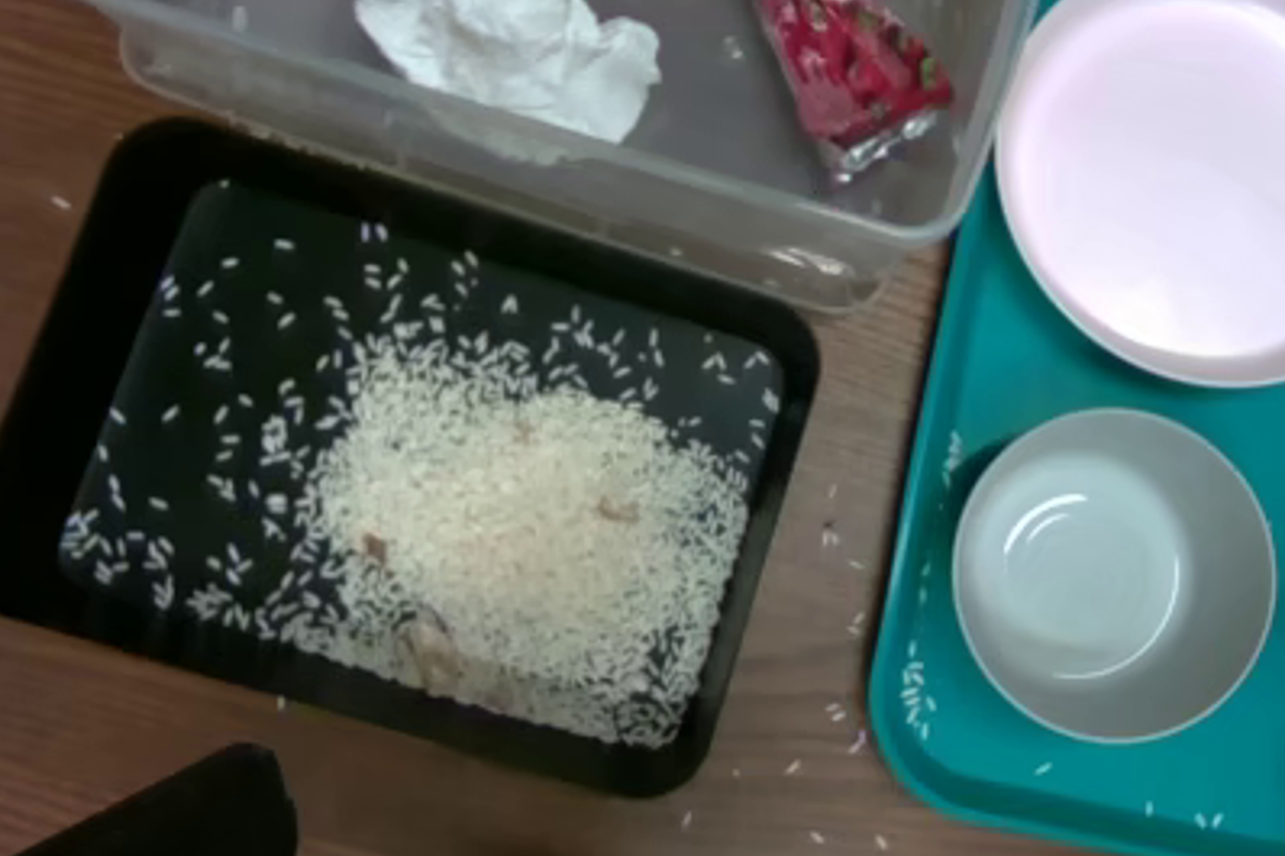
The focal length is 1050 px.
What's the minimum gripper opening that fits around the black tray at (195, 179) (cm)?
26.6 centimetres
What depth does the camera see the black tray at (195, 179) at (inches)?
15.9 inches
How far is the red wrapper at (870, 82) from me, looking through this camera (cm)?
40.3 centimetres
